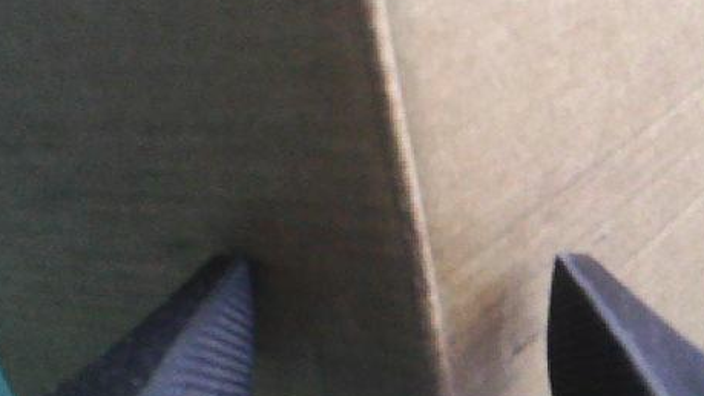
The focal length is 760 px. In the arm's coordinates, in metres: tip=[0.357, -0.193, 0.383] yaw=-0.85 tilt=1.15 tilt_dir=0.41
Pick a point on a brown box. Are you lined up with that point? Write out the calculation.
Brown box: at (559, 9)
Where the gripper would land if it went straight down: (410, 308)
Error right in the picture ≈ 0.007 m
Error up in the picture ≈ 0.042 m
Picture right, in the arm's axes = (cos(yaw), sin(yaw)) = (cos(-0.85), sin(-0.85)) = (0.660, -0.751)
Picture up, in the arm's axes = (-sin(yaw), cos(yaw)) = (0.751, 0.660)
Move = error right · picture right + error up · picture up = 0.007 · (0.660, -0.751) + 0.042 · (0.751, 0.660) = (0.036, 0.022) m
Target = tip + move = (0.357, -0.193) + (0.036, 0.022) = (0.393, -0.171) m
Distance to move = √(0.036² + 0.022²) = 0.042 m
Lined up (within 0.02 m)? 0.042 ≥ 0.02, so no
